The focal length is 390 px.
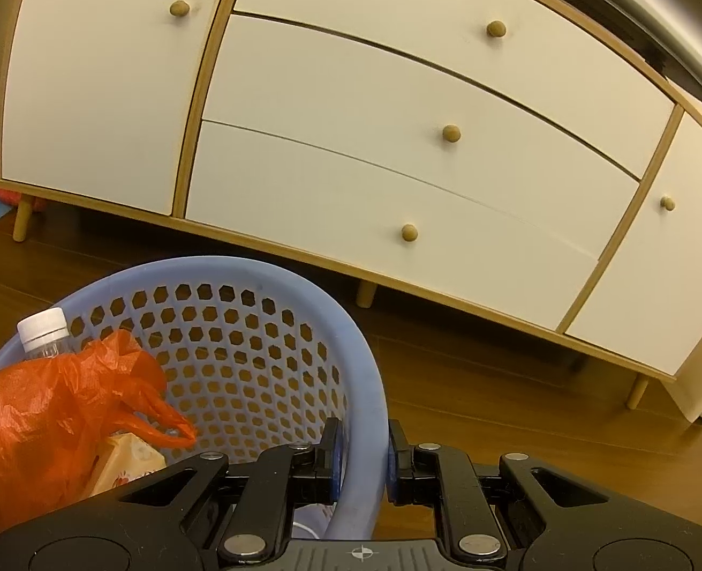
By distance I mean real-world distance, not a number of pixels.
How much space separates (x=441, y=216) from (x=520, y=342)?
0.41 metres

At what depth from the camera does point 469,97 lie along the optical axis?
0.42 meters

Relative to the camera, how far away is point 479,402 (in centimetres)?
57.1

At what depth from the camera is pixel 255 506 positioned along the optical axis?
0.209 ft

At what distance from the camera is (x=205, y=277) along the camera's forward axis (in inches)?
7.03

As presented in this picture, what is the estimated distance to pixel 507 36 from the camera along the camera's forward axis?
377mm

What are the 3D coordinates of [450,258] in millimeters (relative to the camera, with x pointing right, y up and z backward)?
(132, 38, -519)

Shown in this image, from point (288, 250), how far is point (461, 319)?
402 millimetres

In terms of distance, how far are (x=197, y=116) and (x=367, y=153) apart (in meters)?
0.22

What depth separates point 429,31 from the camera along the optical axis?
383 millimetres

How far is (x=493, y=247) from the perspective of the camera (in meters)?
0.51

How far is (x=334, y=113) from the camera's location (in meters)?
0.44

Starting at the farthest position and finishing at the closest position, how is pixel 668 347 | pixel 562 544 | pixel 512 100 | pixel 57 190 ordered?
pixel 668 347, pixel 57 190, pixel 512 100, pixel 562 544

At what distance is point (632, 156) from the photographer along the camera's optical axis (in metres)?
0.43

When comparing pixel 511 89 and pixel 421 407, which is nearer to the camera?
pixel 511 89

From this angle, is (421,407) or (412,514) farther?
(421,407)

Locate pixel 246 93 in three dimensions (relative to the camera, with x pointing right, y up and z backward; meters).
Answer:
(-0.123, 0.232, -0.424)

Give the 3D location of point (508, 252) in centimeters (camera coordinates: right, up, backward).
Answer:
(21.3, 4.8, -51.0)

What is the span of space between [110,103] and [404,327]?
587 millimetres

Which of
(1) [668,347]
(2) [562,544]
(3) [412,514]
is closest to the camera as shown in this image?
(2) [562,544]

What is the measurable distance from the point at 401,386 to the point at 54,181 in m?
0.61

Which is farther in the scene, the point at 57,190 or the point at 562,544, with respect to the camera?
the point at 57,190

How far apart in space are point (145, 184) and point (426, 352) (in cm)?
50.2
